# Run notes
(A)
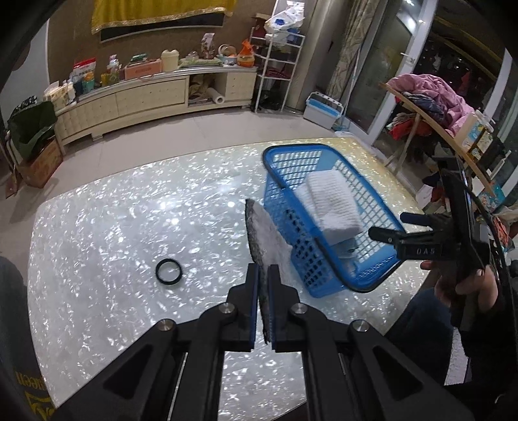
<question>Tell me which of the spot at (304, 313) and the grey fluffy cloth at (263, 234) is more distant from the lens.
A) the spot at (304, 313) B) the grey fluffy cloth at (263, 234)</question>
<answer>B)</answer>
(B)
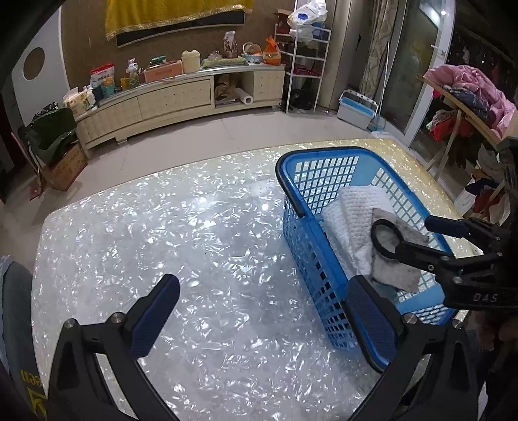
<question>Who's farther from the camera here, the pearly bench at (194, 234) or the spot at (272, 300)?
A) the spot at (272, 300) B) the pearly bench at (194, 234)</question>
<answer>B)</answer>
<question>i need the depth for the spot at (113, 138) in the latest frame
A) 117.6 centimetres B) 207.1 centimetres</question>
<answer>A)</answer>
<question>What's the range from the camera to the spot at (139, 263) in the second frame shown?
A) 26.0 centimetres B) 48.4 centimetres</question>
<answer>A)</answer>
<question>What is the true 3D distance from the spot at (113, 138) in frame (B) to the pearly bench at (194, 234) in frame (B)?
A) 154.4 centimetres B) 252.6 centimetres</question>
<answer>A)</answer>
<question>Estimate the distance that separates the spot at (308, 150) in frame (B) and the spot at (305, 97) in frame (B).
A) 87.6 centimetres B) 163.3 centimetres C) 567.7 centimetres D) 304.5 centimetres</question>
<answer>B)</answer>
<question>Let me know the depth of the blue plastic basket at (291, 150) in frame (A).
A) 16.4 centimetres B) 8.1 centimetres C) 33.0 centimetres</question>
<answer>C)</answer>
